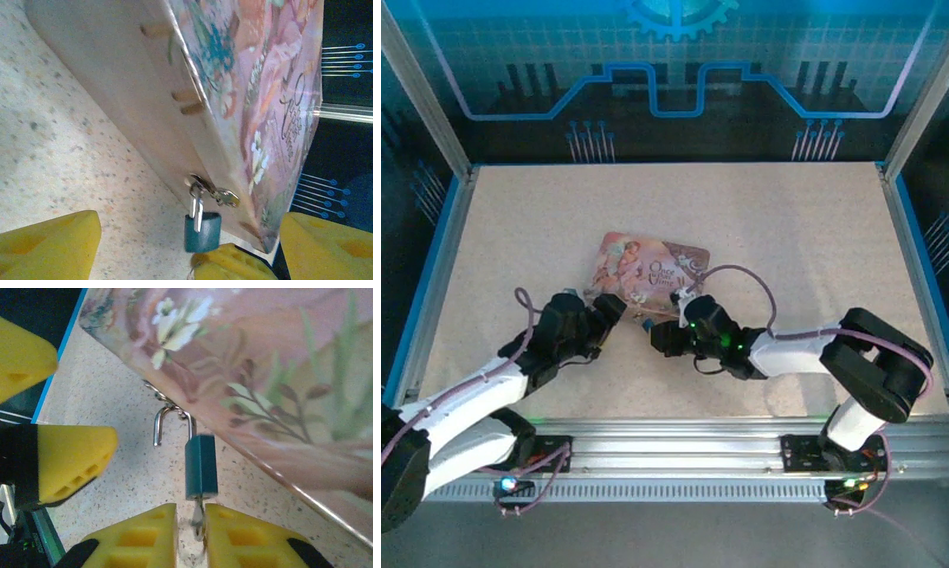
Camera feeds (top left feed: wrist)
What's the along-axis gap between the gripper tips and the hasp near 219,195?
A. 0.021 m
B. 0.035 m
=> B
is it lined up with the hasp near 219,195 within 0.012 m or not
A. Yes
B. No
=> B
